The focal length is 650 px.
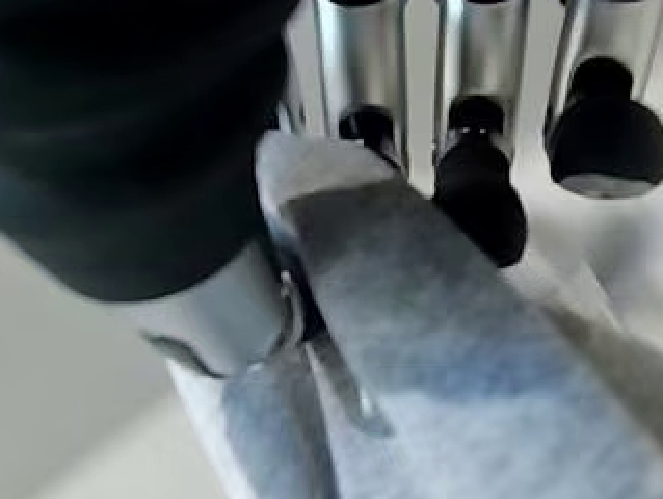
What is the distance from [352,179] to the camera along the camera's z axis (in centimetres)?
12.2

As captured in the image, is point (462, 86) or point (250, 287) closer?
point (250, 287)

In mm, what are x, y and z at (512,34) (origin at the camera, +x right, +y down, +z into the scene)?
(37, -44, 132)

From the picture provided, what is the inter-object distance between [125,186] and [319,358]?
57 mm

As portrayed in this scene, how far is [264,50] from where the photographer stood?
0.064 m

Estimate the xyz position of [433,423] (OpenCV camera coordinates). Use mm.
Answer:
(16, 27, 98)

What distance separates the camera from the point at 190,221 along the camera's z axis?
7.1 cm

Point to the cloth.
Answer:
(466,418)

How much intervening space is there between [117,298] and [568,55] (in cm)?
9.3

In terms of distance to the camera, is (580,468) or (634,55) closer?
(580,468)

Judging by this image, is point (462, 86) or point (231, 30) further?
point (462, 86)

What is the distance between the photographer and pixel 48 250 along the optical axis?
0.071 metres

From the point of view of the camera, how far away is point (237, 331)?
0.094 m

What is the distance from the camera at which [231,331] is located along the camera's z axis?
0.093m

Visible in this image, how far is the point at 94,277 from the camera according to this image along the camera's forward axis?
0.075m

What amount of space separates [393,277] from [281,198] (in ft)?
0.085

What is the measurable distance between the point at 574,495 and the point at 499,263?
5.6 centimetres

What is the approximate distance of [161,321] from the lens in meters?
0.085
